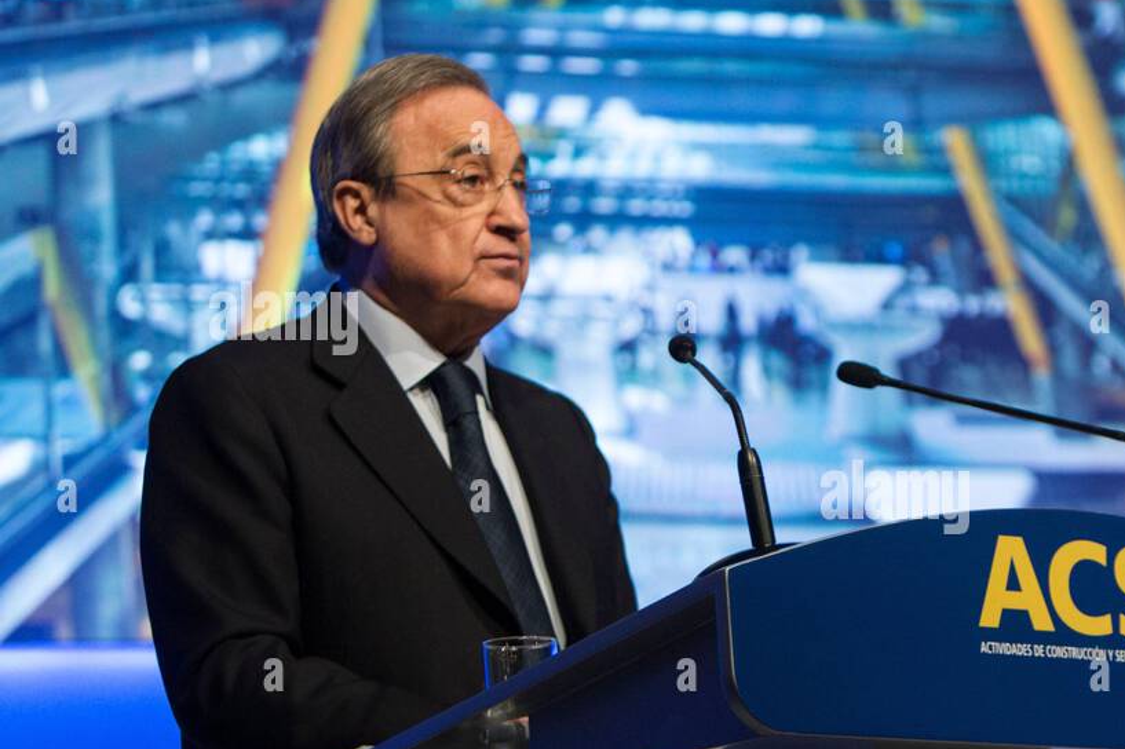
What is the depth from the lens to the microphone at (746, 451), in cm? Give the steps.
Edge pixels: (689, 334), (728, 566)
Physical size across the line of sight: about 16.7 cm
Apparent size = sqrt((728 - 689)^2 + (566 - 334)^2) = 235 px
Focal length: about 5680 px
Depth = focal length * physical size / apparent size = 5680 * 16.7 / 235 = 403.6 cm
